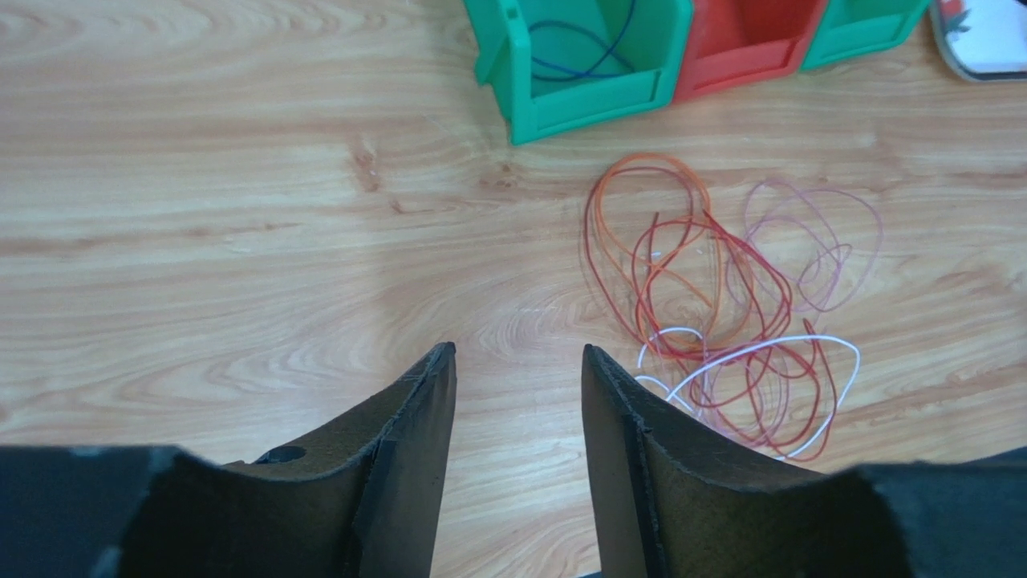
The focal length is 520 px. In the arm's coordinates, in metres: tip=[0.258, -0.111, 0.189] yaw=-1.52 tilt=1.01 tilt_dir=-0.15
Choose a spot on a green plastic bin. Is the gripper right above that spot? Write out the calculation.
Green plastic bin: pixel (547, 107)
Going straight down, the gripper lands at: (429, 351)
Offset right in the image: about 0.065 m
Offset up in the image: about 0.154 m
Image right, in the arm's axes = (cos(yaw), sin(yaw)) = (cos(-1.52), sin(-1.52)) = (0.051, -0.999)
Image up, in the arm's axes = (-sin(yaw), cos(yaw)) = (0.999, 0.051)
Move = offset right * image right + offset up * image up = 0.065 * (0.051, -0.999) + 0.154 * (0.999, 0.051) = (0.157, -0.057) m
Target = tip + move = (0.258, -0.111) + (0.157, -0.057) = (0.415, -0.168) m
Distance to move = sqrt(0.157^2 + (-0.057)^2) = 0.167 m
Lined up (within 0.02 m)? 0.167 >= 0.02, so no
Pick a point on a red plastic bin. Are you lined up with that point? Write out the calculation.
Red plastic bin: pixel (728, 54)
Going straight down, the gripper lands at: (429, 351)
Offset right in the image: about 0.196 m
Offset up in the image: about 0.207 m
Image right, in the arm's axes = (cos(yaw), sin(yaw)) = (cos(-1.52), sin(-1.52)) = (0.051, -0.999)
Image up, in the arm's axes = (-sin(yaw), cos(yaw)) = (0.999, 0.051)
Move = offset right * image right + offset up * image up = 0.196 * (0.051, -0.999) + 0.207 * (0.999, 0.051) = (0.217, -0.185) m
Target = tip + move = (0.258, -0.111) + (0.217, -0.185) = (0.475, -0.296) m
Distance to move = sqrt(0.217^2 + (-0.185)^2) = 0.285 m
Lined up (within 0.02 m)? 0.285 >= 0.02, so no
